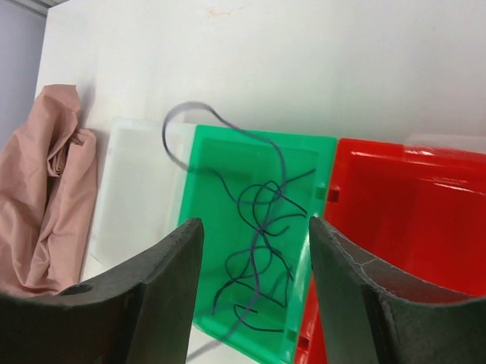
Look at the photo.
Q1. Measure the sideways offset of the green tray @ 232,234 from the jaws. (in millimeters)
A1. About 21 mm to the left.

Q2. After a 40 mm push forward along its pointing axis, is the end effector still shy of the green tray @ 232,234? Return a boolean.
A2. True

